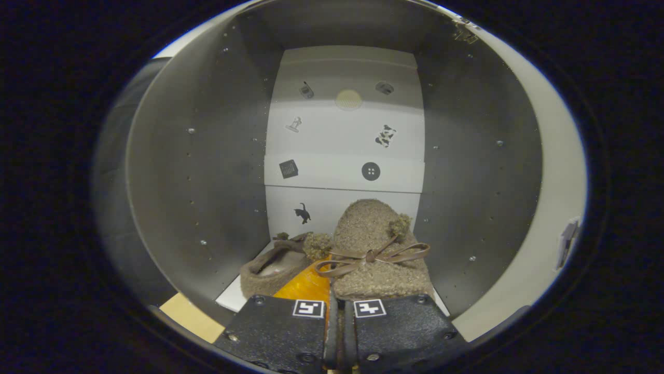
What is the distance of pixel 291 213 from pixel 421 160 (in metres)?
0.315

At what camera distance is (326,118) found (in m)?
0.325

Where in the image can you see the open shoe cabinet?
[170,171]

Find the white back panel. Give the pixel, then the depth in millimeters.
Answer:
(342, 145), 334 millimeters

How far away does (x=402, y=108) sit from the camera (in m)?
0.313

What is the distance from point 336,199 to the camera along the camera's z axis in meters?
0.354

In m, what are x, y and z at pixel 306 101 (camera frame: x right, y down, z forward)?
(-0.067, -0.234, 0.318)

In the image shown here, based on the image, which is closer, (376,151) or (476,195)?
(476,195)

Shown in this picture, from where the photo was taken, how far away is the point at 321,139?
33.3 centimetres

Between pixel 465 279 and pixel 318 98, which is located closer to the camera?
pixel 465 279

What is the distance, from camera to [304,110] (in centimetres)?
32.2

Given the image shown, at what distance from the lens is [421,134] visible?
320 millimetres

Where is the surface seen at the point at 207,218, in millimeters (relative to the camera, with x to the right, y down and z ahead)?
(-174, 39, 178)

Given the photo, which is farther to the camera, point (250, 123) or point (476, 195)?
point (250, 123)

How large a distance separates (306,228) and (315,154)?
7.40 inches

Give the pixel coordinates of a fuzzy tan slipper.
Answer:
(376,244)

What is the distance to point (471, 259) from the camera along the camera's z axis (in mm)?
156

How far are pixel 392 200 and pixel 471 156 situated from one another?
20.0cm

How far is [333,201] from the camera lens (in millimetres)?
355

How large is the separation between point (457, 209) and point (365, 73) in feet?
1.251
